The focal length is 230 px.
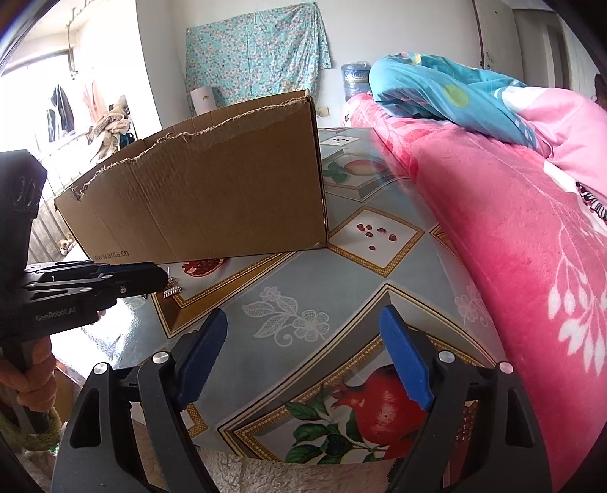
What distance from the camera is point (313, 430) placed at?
0.087 metres

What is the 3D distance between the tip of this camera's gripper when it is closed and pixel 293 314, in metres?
0.016

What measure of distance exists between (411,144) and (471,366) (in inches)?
13.44

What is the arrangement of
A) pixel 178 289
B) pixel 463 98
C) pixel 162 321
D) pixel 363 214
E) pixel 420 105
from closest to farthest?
1. pixel 162 321
2. pixel 178 289
3. pixel 363 214
4. pixel 463 98
5. pixel 420 105

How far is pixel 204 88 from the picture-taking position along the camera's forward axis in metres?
1.546

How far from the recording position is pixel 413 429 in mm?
76

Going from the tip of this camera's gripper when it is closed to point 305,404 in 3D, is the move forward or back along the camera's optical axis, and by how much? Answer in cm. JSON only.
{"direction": "back", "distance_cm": 3.1}

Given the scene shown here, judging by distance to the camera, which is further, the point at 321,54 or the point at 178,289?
the point at 321,54

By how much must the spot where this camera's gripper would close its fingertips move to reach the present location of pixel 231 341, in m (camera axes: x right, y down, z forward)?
(-0.044, 0.020, 0.004)

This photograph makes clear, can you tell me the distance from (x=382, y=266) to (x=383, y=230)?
0.042m

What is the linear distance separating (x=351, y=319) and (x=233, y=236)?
0.109 m

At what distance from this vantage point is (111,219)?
16.6 cm

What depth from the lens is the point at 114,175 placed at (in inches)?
5.33

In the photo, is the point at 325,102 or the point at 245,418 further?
the point at 325,102

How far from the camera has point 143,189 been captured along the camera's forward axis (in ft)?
0.484

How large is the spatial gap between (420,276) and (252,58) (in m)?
2.257

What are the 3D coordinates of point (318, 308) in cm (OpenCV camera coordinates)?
(1.1, 3.7, 14.3)

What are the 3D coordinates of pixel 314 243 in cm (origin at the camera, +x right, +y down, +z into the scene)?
(1.1, -0.6, 18.2)

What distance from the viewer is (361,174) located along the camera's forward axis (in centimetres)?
27.6

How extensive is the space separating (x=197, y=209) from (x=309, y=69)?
212.9 centimetres

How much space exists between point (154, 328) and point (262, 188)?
13.4 cm

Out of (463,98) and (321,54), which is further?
(321,54)

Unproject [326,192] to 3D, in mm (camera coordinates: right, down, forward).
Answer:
(28, -64, 254)

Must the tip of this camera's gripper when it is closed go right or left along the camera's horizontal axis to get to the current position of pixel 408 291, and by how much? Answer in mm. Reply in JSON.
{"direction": "right", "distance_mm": 68}

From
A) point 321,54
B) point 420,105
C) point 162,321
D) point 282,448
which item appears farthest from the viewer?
point 321,54

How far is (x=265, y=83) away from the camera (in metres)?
1.691

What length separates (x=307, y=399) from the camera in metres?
0.100
